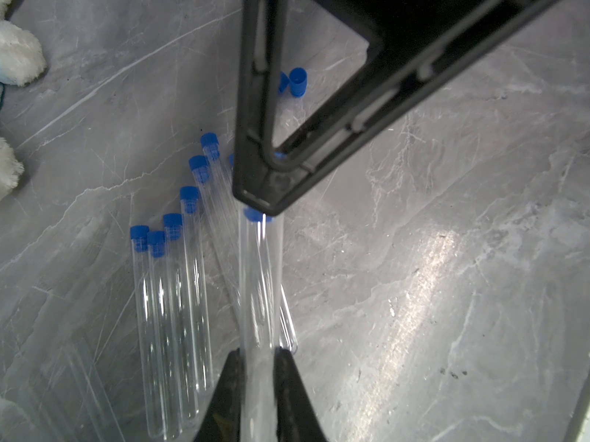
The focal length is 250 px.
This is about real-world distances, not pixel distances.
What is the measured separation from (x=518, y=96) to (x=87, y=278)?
395mm

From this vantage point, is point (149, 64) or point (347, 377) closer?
point (347, 377)

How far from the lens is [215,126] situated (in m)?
0.226

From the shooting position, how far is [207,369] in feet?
0.634

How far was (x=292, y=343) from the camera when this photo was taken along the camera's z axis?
0.639 feet

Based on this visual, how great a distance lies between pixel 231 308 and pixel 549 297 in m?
0.231

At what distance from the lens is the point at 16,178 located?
0.195 m

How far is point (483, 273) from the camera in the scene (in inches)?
7.82

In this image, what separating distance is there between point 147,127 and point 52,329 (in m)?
0.196

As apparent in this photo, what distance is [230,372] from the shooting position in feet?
0.252

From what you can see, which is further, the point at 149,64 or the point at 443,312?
the point at 149,64

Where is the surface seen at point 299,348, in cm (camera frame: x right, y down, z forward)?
(0.2, 9.3, 19.4)

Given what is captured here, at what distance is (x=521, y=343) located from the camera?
7.52 inches

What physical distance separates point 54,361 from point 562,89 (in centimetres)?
47.3

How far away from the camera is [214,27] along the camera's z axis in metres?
0.243

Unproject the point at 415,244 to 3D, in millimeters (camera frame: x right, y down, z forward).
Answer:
(92, 17, 203)

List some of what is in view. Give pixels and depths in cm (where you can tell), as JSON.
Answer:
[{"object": "loose stopper", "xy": [297, 82]}, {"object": "clear tube", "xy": [257, 286]}, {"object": "table", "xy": [459, 268], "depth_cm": 20.0}]
